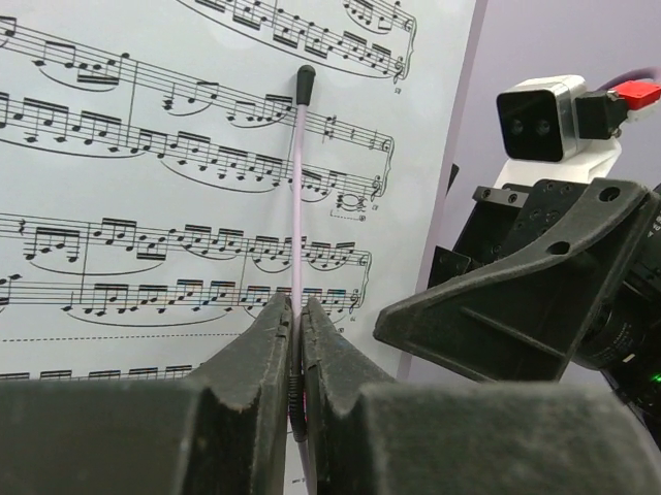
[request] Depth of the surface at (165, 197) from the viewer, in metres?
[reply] 0.135
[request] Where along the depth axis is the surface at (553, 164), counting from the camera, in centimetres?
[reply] 25.1
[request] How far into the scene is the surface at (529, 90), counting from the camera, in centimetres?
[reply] 24.8
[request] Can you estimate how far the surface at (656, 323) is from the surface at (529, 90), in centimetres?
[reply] 16.2
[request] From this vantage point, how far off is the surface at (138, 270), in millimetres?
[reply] 134
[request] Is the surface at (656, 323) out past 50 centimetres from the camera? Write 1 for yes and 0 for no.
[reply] 0
